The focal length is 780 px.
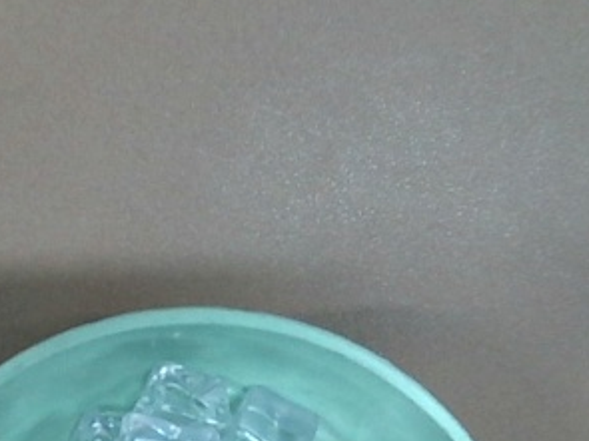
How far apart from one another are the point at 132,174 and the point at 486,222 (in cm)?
9.1

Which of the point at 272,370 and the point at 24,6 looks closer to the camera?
the point at 272,370

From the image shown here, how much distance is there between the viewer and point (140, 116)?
19.7 centimetres

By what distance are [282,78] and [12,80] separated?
0.222 feet

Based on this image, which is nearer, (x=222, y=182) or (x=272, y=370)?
(x=272, y=370)

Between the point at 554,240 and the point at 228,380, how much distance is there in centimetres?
9.4

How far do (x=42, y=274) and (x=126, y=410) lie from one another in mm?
46

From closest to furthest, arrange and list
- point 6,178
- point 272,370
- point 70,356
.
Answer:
1. point 70,356
2. point 272,370
3. point 6,178

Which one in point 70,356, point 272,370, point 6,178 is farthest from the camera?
point 6,178

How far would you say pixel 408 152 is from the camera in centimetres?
20.3

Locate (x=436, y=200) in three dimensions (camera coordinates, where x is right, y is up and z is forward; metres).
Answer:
(0.036, 0.005, 0.204)

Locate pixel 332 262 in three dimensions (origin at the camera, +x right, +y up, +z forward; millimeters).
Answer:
(9, -11, 201)

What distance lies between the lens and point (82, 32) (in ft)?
0.646

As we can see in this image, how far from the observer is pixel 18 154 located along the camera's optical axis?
19.4cm

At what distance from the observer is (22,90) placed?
0.195 meters

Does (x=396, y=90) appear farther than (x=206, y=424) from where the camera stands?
Yes

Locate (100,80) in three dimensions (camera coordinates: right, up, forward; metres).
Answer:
(-0.049, 0.035, 0.197)

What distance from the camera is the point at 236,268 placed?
7.81 inches

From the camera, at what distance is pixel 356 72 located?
0.203m

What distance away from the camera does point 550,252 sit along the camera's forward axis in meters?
0.206

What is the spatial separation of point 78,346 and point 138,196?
0.060 m

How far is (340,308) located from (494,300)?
0.132 ft

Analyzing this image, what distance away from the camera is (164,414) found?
17.1 centimetres
